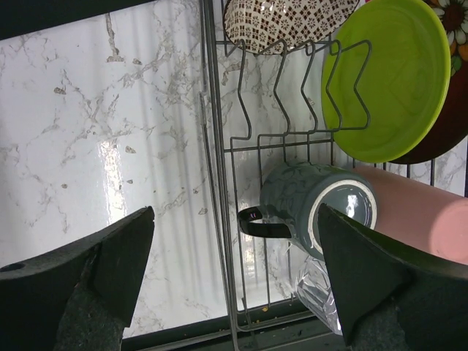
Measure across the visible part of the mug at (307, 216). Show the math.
Real span ≈ 7.9 cm
Edge pixels: (297, 246), (325, 165)
Apparent span = √((325 - 297)² + (246 - 165)²) = 86 px
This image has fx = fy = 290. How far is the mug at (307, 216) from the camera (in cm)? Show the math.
Distance from the camera = focal length · real span / apparent span = 290 · 7.9 / 86 = 26.6 cm
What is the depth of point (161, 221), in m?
0.321
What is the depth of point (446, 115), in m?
0.238
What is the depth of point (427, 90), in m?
0.221
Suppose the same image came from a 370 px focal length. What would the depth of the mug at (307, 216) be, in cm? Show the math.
Distance from the camera = focal length · real span / apparent span = 370 · 7.9 / 86 = 34.0 cm
